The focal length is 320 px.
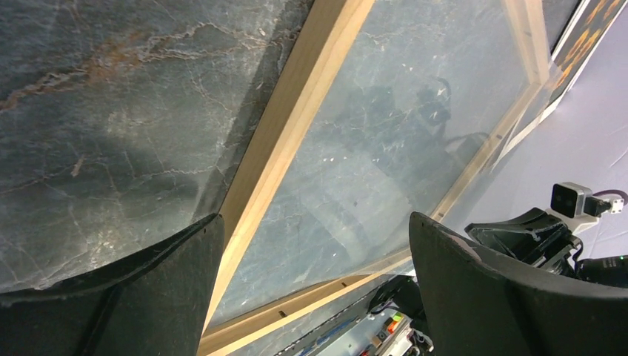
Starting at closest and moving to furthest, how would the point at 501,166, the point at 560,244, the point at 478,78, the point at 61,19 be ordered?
the point at 61,19 → the point at 478,78 → the point at 560,244 → the point at 501,166

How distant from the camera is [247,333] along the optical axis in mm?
258

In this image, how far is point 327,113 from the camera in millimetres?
176

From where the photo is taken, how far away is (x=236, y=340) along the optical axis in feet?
0.81

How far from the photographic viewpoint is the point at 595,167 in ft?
2.25

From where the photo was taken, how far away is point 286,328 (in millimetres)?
360

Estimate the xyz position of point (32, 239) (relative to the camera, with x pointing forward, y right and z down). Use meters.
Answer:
(0.108, -0.097, 0.020)

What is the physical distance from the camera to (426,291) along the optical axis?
12.3cm

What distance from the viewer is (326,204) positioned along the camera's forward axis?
24.1 cm

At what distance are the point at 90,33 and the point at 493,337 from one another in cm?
12.9

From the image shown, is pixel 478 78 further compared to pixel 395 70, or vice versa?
pixel 478 78

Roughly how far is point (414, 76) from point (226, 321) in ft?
0.74

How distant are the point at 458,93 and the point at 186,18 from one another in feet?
0.83

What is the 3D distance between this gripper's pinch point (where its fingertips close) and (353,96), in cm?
7.6

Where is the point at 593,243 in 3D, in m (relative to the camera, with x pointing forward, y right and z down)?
(0.698, 0.605, 0.142)

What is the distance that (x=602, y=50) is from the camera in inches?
26.05

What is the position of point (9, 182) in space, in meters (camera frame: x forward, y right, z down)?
(0.093, -0.091, 0.001)

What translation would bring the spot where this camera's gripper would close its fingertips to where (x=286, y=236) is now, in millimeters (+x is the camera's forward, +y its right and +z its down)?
(79, -21, 22)

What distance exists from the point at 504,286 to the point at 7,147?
13.3 centimetres

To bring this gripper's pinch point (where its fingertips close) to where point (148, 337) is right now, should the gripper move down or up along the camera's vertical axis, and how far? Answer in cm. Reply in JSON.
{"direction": "down", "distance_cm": 2.2}

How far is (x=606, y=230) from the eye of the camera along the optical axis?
0.68 meters

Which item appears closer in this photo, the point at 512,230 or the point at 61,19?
the point at 61,19

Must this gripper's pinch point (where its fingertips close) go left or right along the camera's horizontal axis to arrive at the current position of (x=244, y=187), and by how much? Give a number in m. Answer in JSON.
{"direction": "left", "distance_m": 0.032}

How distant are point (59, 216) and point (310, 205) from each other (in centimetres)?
14.3

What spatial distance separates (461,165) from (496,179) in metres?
0.43

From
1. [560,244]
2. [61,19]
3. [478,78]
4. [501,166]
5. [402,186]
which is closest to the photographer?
[61,19]

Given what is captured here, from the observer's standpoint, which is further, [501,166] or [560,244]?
[501,166]
